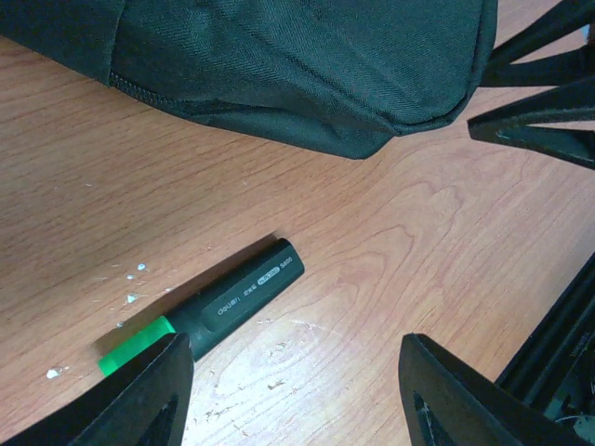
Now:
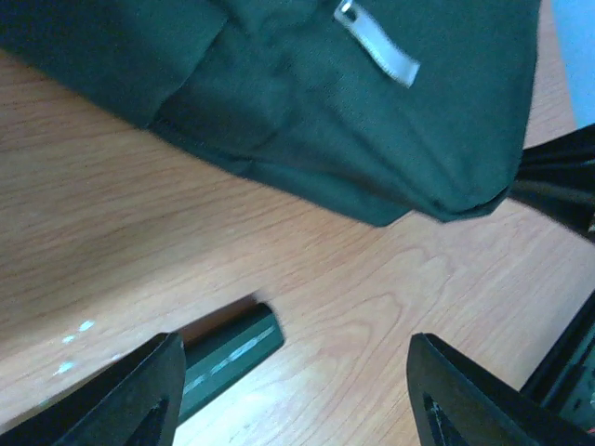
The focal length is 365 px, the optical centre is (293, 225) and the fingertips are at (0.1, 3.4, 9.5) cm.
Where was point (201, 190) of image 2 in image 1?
[215, 152]
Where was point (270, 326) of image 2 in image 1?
[289, 256]
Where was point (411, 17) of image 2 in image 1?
out of view
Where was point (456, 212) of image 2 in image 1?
[412, 124]
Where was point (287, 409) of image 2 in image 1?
[316, 330]
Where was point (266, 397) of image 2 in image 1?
[296, 319]
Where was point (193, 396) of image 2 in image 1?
[231, 314]
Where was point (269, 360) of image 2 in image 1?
[294, 286]
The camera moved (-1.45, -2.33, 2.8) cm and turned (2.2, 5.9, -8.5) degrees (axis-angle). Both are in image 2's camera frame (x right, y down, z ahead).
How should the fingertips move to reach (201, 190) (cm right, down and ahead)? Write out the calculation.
Same point in image 1: (215, 152)
Lens distortion: small
With the camera's turn undone = (215, 152) rotated by (-2.2, -5.9, 8.5) degrees = (187, 151)
Disparity in y = 151 − 190 = -39 px
Pixels from centre = 151 − 225 = -74 px
Depth = (focal length × move down − pixels from centre × move ahead) ÷ disparity = (365 × (-2.33) − (-74) × 2.8) ÷ (-39) = (-850.45 − (-207.2)) ÷ (-39) = -643.25 ÷ (-39) = 16.5 cm
Right of the camera = (x − centre x) × depth ÷ focal length = (201 − 293) × 16.5 ÷ 365 = -4.2 cm
Down from the camera = (y − centre y) × depth ÷ focal length = (190 − 225) × 16.5 ÷ 365 = -1.6 cm
From the fingertips = (right, down, depth) − fingertips = (-4.2, -1.6, 16.5) − (0.1, 3.4, 9.5) = (-4.3, -5.0, 7.0) cm
Between the fingers? no
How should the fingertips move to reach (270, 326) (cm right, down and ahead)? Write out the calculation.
Same point in image 1: (289, 256)
Lens distortion: small
With the camera's turn undone = (289, 256) rotated by (-2.2, -5.9, 8.5) degrees = (246, 267)
Disparity in y = 267 − 326 = -59 px
Pixels from centre = 267 − 225 = 42 px
Depth = (focal length × move down − pixels from centre × move ahead) ÷ disparity = (365 × (-2.33) − 42 × 2.8) ÷ (-59) = (-850.45 − 117.6) ÷ (-59) = -968.05 ÷ (-59) = 16.4 cm
Right of the camera = (x − centre x) × depth ÷ focal length = (270 − 293) × 16.4 ÷ 365 = -1.0 cm
Down from the camera = (y − centre y) × depth ÷ focal length = (326 − 225) × 16.4 ÷ 365 = 4.5 cm
From the fingertips = (right, down, depth) − fingertips = (-1.0, 4.5, 16.4) − (0.1, 3.4, 9.5) = (-1.1, 1.1, 6.9) cm
Between the fingers? no
